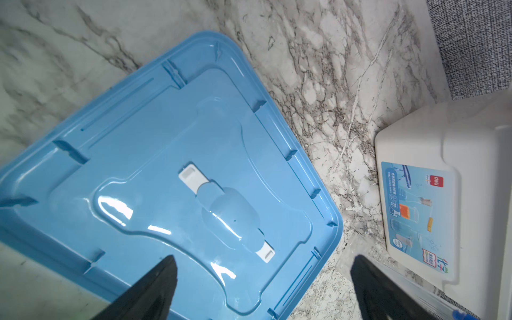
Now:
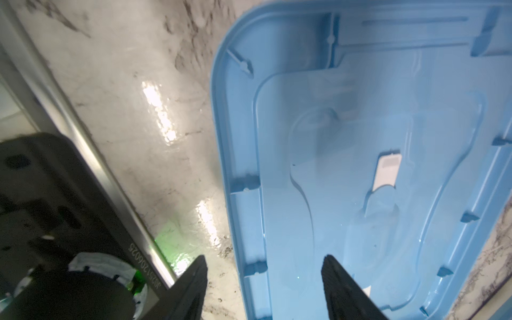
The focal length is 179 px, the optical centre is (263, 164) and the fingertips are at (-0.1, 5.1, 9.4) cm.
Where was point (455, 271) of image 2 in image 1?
[320, 187]
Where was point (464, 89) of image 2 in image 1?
[195, 104]
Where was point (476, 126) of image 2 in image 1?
[228, 112]
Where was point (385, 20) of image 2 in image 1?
[94, 119]
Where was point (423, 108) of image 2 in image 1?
[178, 133]
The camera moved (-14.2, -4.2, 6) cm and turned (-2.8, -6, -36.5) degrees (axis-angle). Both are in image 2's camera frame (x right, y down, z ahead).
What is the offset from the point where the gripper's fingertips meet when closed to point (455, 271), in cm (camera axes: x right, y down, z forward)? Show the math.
Same point in image 1: (320, 187)
Lens distortion: small
With the camera's turn undone = (320, 187) rotated by (2.8, 6, 36.5) degrees = (316, 215)
Shift in x = 316 - 455 = -139 px
Pixels from centre = 316 - 263 = 53 px
Depth = (focal length * move right - pixels from centre * move ahead) / shift = (179 * (-14.2) - 53 * 6) / (-139) = (-2541.8 - 318) / (-139) = -2859.8 / (-139) = 20.6 cm
Right of the camera: about 22.2 cm
Down from the camera: about 11.6 cm
From the fingertips = (right, down, depth) - fingertips = (22.2, 11.6, 20.6) - (-0.1, 5.1, 9.4) = (22.3, 6.5, 11.2) cm
Is that point where the fingertips would close? no
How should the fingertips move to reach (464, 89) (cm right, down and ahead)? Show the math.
Same point in image 1: (195, 104)
Lens distortion: small
With the camera's turn undone = (195, 104) rotated by (2.8, 6, 36.5) degrees = (264, 73)
Shift in x = 264 - 464 = -200 px
Pixels from centre = 264 - 263 = 1 px
Depth = (focal length * move right - pixels from centre * move ahead) / shift = (179 * (-14.2) - 1 * 6) / (-200) = (-2541.8 - 6) / (-200) = -2547.8 / (-200) = 12.7 cm
Right of the camera: about 14.2 cm
Down from the camera: about -5.1 cm
From the fingertips = (right, down, depth) - fingertips = (14.2, -5.1, 12.7) - (-0.1, 5.1, 9.4) = (14.3, -10.2, 3.3) cm
Is that point where the fingertips would close? no
